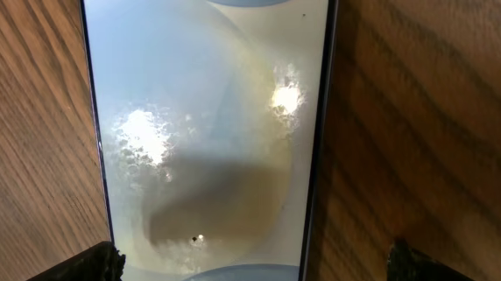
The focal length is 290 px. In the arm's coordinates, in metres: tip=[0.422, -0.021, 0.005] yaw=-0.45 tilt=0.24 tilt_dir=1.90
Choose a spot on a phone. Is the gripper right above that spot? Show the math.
Phone: pixel (209, 68)
Where the gripper would land: (256, 254)
Gap right in the picture: about -0.015 m
Gap up in the picture: about 0.061 m
Picture right, in the arm's axes = (cos(yaw), sin(yaw)) = (cos(-0.45), sin(-0.45)) = (0.900, -0.435)
Picture up, in the arm's axes = (-sin(yaw), cos(yaw)) = (0.435, 0.900)
Move = gap right * picture right + gap up * picture up = -0.015 * (0.900, -0.435) + 0.061 * (0.435, 0.900) = (0.013, 0.061) m
Goal = tip + move = (0.422, -0.021) + (0.013, 0.061) = (0.435, 0.040) m
Distance to move = sqrt(0.013^2 + 0.061^2) = 0.062 m
Lined up (within 0.02 m)? 0.062 >= 0.02, so no
